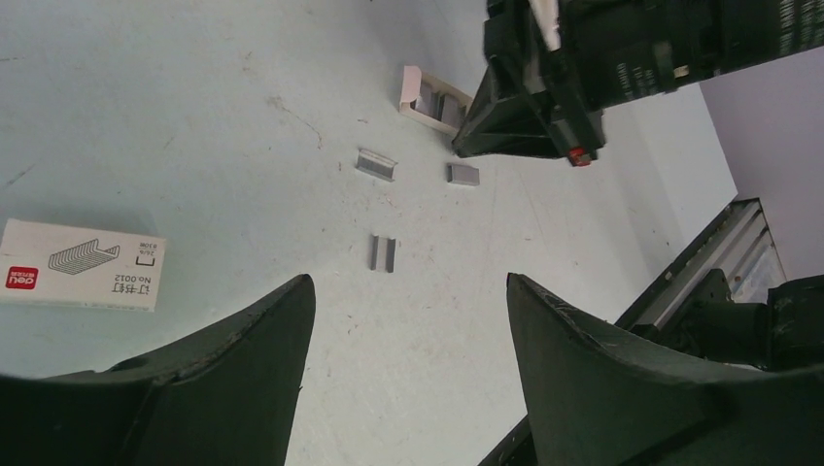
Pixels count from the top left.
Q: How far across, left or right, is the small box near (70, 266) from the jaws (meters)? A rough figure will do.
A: 0.14 m left, more or less.
